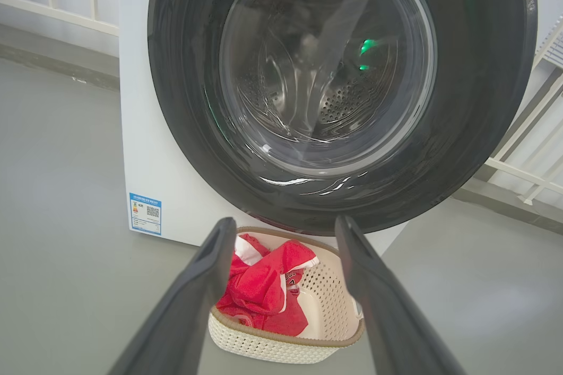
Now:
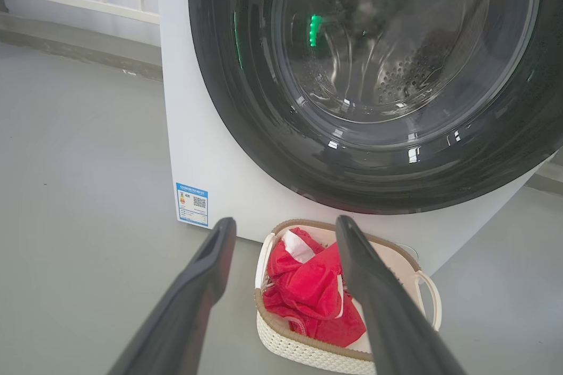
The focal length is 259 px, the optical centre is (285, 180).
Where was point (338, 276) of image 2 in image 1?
[281, 274]
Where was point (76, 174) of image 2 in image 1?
[19, 184]
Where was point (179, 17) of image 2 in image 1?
[138, 44]
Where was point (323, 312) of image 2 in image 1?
[269, 308]
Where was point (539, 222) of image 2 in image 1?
[461, 227]
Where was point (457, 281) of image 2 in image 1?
hidden
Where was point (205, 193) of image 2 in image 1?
[159, 203]
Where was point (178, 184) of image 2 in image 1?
[131, 194]
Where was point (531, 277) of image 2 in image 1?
[452, 273]
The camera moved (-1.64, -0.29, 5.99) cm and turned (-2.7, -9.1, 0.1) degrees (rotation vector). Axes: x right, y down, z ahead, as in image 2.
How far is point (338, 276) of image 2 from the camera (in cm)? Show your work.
Match in image 1: (281, 274)
Lens distortion: small
With the camera's turn undone = (281, 274) rotated by (2.7, 9.1, -0.1) degrees = (322, 261)
Shift in x = 322 - 338 = -16 px
Pixels from centre = 322 - 285 = 37 px
Depth = (focal length · move right - pixels from centre · move ahead) / shift = (259 · (-1.64) - 37 · 5.99) / (-16) = (-424.76 - 221.63) / (-16) = -646.39 / (-16) = 40.4 cm
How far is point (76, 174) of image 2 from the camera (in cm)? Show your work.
Match in image 1: (19, 184)
Lens distortion: too large to triangulate
Depth by eye ≈ 68.7 cm
